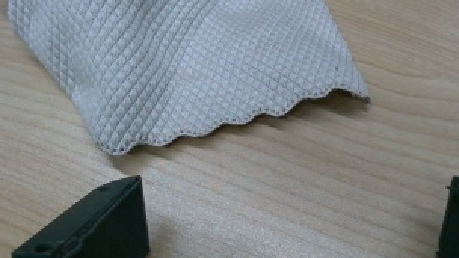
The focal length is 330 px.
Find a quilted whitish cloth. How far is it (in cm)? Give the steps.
Position in the image: (172, 61)
Endpoints: (50, 71), (357, 71)
Span in pixels = 357 - 50 = 307 px
True span: about 11.4 cm
Depth = focal length * true span / span in pixels = 330 * 11.4 / 307 = 12.3 cm
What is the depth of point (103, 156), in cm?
11.2
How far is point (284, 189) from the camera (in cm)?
10.4
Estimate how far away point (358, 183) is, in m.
0.105
